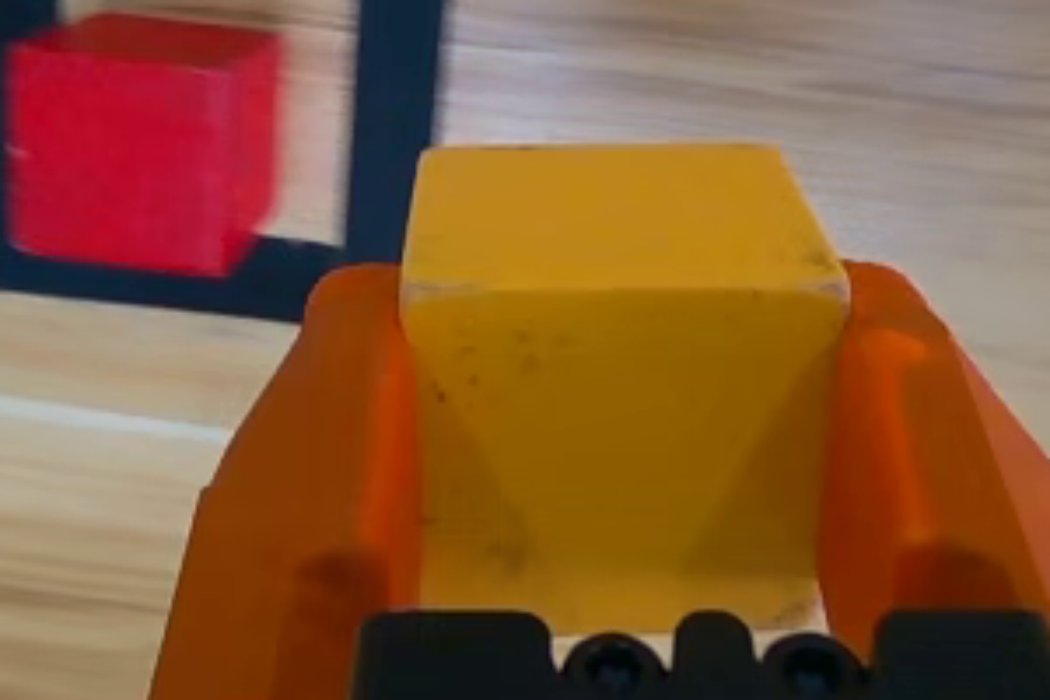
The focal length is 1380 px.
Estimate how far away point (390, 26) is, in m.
0.282
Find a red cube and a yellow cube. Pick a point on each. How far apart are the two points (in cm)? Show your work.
Red cube: at (141, 162), depth ≈ 25.3 cm
Yellow cube: at (621, 313), depth ≈ 12.7 cm
Offset in the image plane ≈ 8.5 cm
Depth offset = 25.3 − 12.7 = 12.6 cm
Straight-line distance = √(offset in the image plane² + depth offset²) = √(8.5² + 12.6²) = 15.2 cm
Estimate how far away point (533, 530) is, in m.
0.138
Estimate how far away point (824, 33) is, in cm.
27.4
